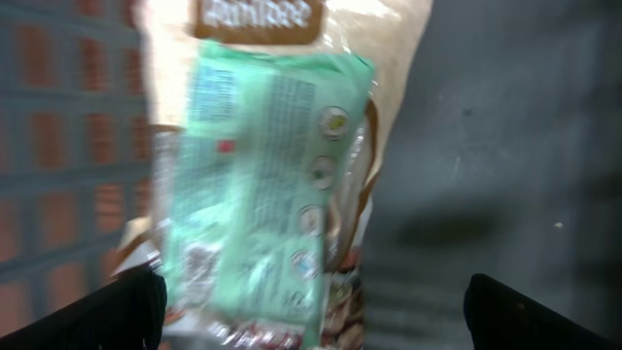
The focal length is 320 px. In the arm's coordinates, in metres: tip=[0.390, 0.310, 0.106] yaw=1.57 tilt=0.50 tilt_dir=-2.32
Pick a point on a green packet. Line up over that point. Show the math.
Green packet: pixel (277, 105)
Going straight down, the gripper lands at: (354, 234)
Offset right in the image ≈ -0.027 m
Offset up in the image ≈ 0.057 m
Image right, in the arm's axes = (cos(yaw), sin(yaw)) = (cos(1.57), sin(1.57)) = (0.001, 1.000)
Image up, in the arm's axes = (-sin(yaw), cos(yaw)) = (-1.000, 0.001)
Move = offset right * image right + offset up * image up = -0.027 * (0.001, 1.000) + 0.057 * (-1.000, 0.001) = (-0.057, -0.027) m
New position = tip + move = (0.390, 0.310) + (-0.057, -0.027) = (0.333, 0.283) m
Distance to move = sqrt((-0.057)^2 + (-0.027)^2) = 0.063 m
Lined up to begin with (within 0.02 m)? 0.063 >= 0.02, so no
